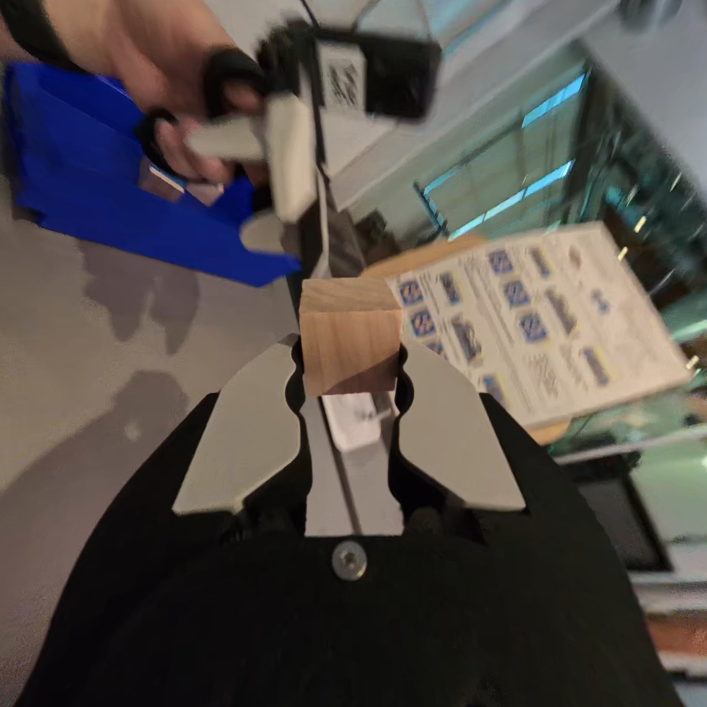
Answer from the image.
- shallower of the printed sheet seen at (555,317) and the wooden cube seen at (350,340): The wooden cube
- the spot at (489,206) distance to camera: 4910mm
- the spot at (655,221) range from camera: 3220mm
